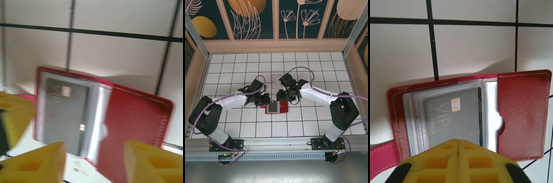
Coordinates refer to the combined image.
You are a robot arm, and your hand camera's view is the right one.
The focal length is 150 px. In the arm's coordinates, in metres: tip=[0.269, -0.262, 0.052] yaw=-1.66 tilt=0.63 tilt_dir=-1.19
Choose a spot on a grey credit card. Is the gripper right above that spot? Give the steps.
Grey credit card: pixel (452, 118)
Going straight down, the gripper lands at: (435, 129)
Offset right in the image ≈ 0.014 m
Offset up in the image ≈ 0.006 m
Image right, in the arm's axes = (cos(yaw), sin(yaw)) = (cos(-1.66), sin(-1.66)) = (-0.089, -0.996)
Image up, in the arm's axes = (-sin(yaw), cos(yaw)) = (0.996, -0.089)
Move = offset right × image right + offset up × image up = 0.014 × (-0.089, -0.996) + 0.006 × (0.996, -0.089) = (0.005, -0.014) m
Target = tip + move = (0.269, -0.262) + (0.005, -0.014) = (0.274, -0.276) m
Distance to move = √(0.005² + (-0.014)²) = 0.015 m
Lined up (within 0.02 m)? 0.015 < 0.02, so yes
